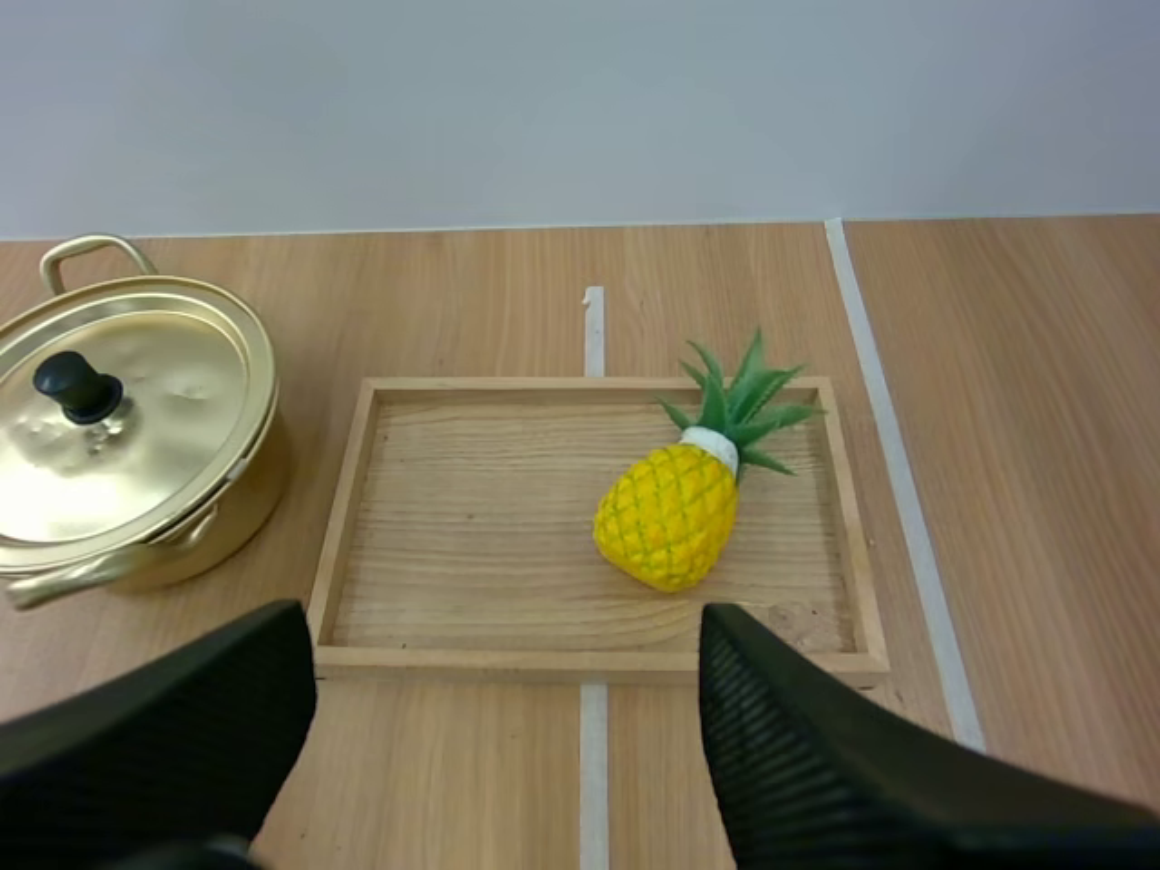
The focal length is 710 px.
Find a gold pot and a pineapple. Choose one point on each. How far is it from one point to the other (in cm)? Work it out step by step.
Gold pot: at (147, 457), depth ~ 31.8 cm
Pineapple: at (666, 517), depth ~ 29.9 cm
Offset across the image ~ 23.4 cm
Depth offset = 31.8 - 29.9 = 1.9 cm
Distance = sqrt(offset across the image**2 + depth offset**2) = sqrt(23.4**2 + 1.9**2) = 23.5 cm
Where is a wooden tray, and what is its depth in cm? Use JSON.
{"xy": [461, 570], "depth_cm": 35.0}
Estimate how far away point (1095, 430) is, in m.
0.38
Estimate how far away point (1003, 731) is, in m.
0.31
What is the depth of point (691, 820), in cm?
29.4
